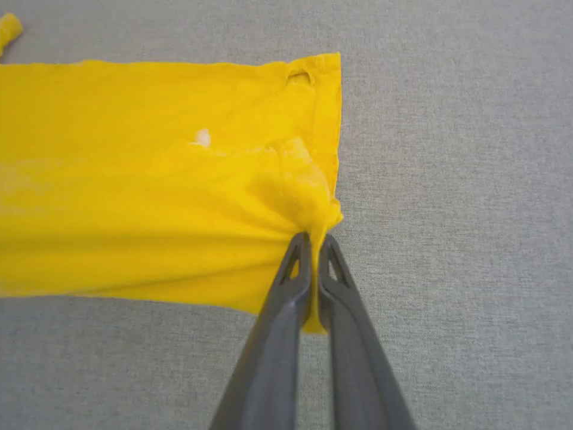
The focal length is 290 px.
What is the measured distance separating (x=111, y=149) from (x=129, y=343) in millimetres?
126

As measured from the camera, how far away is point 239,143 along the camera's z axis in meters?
0.198

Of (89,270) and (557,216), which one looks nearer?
(89,270)

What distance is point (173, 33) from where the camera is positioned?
0.262 m

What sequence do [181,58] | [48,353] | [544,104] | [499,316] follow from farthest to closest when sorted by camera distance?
1. [181,58]
2. [544,104]
3. [48,353]
4. [499,316]

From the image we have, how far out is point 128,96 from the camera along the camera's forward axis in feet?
0.740

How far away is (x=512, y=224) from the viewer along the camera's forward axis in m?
0.169

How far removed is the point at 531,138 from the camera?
190 mm

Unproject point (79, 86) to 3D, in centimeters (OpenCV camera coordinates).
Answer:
(-16.0, -9.9, 23.4)

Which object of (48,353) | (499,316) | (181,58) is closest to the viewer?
(499,316)

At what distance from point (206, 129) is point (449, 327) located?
192 millimetres

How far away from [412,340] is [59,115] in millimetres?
283

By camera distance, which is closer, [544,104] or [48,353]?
[48,353]

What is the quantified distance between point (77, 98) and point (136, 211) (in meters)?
0.167

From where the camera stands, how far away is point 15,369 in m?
0.174

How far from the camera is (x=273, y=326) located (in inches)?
2.64

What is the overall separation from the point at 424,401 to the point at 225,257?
125 millimetres

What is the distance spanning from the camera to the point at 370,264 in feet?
0.549

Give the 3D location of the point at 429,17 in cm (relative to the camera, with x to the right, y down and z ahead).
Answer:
(12.4, -17.2, 24.6)

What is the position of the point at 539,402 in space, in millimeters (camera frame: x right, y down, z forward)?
(129, 96, 139)

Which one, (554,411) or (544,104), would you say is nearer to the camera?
(554,411)

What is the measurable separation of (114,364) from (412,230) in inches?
7.34

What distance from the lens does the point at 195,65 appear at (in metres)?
0.232
